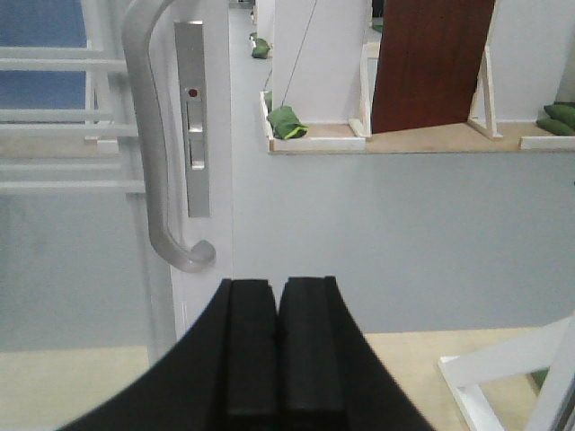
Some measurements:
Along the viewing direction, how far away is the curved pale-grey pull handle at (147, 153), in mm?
420 mm
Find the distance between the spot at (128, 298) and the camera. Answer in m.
0.594 m
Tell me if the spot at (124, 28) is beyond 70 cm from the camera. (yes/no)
no
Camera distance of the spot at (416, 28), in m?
2.764 m
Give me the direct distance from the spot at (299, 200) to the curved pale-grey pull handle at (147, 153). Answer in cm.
182.5 cm
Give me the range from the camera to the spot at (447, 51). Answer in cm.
290.0 cm
